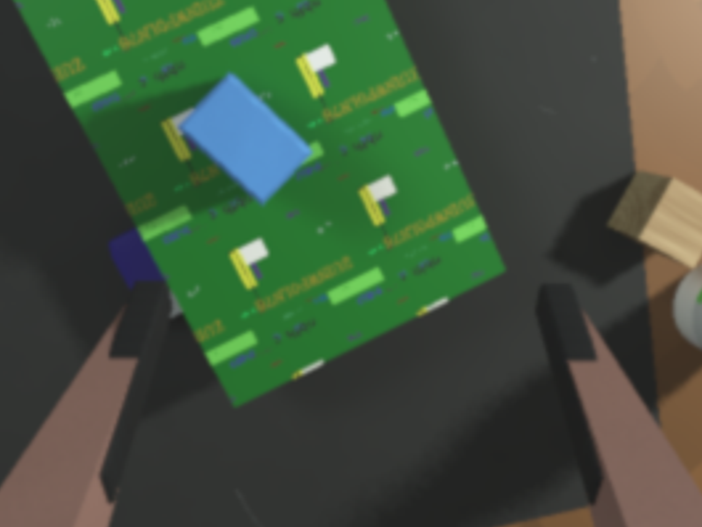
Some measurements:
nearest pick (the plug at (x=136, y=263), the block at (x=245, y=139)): block
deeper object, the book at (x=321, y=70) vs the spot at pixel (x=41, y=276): spot at pixel (x=41, y=276)
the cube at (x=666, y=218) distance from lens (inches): 11.5
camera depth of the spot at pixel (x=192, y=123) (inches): 8.8
